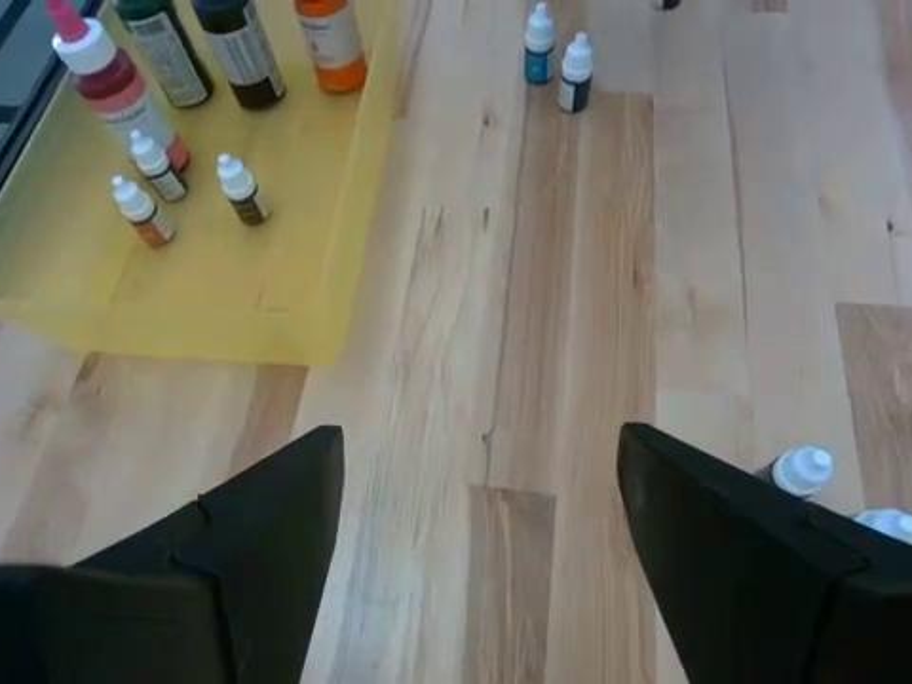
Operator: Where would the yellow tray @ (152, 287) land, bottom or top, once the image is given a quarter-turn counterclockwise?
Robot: bottom
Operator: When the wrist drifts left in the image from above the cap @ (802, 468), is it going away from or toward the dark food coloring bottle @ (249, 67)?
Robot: toward
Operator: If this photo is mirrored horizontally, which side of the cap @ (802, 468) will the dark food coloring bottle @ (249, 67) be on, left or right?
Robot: right
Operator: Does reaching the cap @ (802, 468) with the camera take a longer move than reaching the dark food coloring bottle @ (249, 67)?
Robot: no
